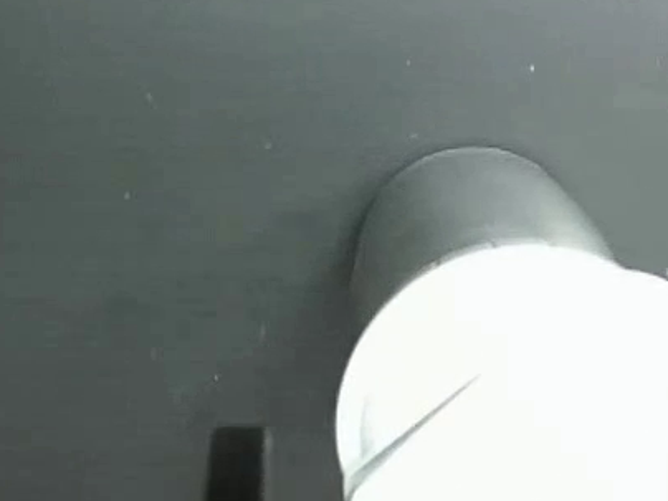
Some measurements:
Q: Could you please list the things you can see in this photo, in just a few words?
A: Grey rounded object, bright white shape, dark block, speckled dark surface
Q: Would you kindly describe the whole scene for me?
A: A dark grey surface dotted with small pale specks fills most of the view. On the right is a rounded grey form with a very bright, overexposed white shape in front of it, crossed by a thin grey line. A small, blurry dark block pokes in at the bottom edge.
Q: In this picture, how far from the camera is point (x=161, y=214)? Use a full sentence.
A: From the lens, point (x=161, y=214) is about 52.6 cm away.
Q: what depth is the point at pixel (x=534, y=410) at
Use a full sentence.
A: In camera coordinates, the point at pixel (x=534, y=410) has a depth of 28.6 cm.
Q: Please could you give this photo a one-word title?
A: Overexposed
